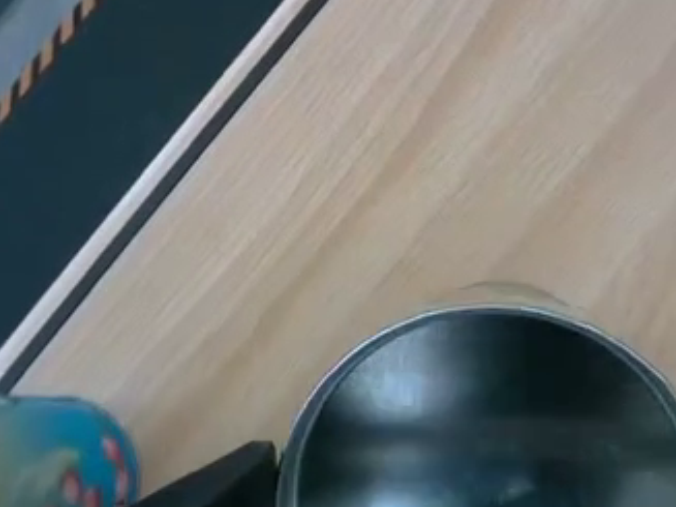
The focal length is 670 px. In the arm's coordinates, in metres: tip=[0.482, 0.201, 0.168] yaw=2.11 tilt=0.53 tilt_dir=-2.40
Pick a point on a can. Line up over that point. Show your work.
Can: pixel (488, 501)
Going straight down, the gripper lands at: (489, 470)
Gap right in the image ≈ 0.000 m
Gap up in the image ≈ -0.004 m
Image right, in the arm's axes = (cos(yaw), sin(yaw)) = (cos(2.11), sin(2.11)) = (-0.513, 0.858)
Image up, in the arm's axes = (-sin(yaw), cos(yaw)) = (-0.858, -0.513)
Move = gap right · image right + gap up · image up = 0.000 · (-0.513, 0.858) + (-0.004) · (-0.858, -0.513) = (0.003, 0.002) m
New position = tip + move = (0.482, 0.201) + (0.003, 0.002) = (0.485, 0.203) m
Length of the move = √(0.003² + 0.002²) = 0.004 m
Lined up before moving (within 0.02 m)? 0.004 < 0.02, so yes
